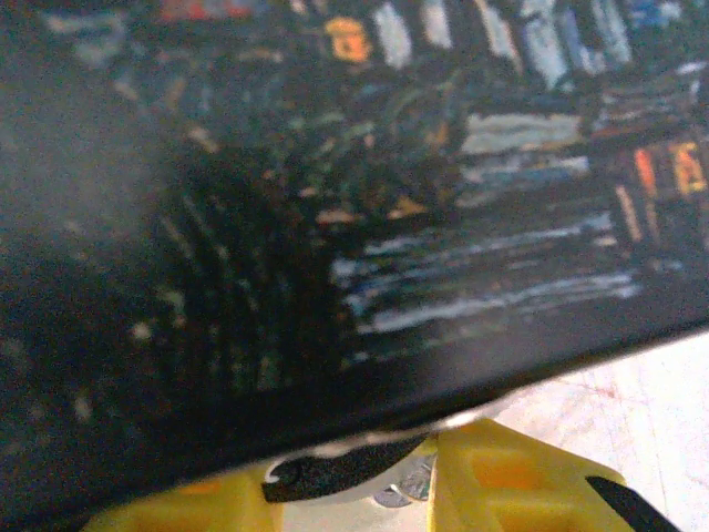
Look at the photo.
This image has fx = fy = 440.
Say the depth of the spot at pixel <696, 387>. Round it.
0.14 m
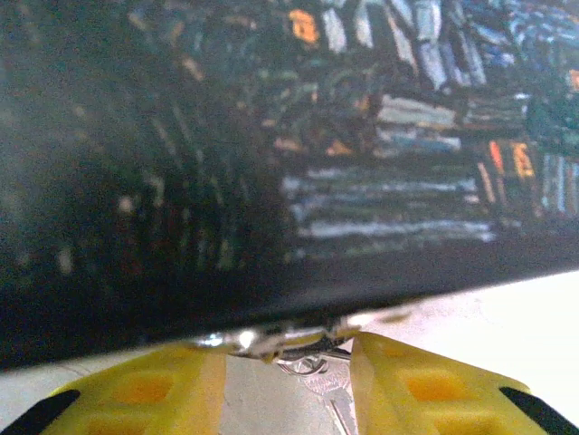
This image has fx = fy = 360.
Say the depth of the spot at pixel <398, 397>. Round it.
0.06 m
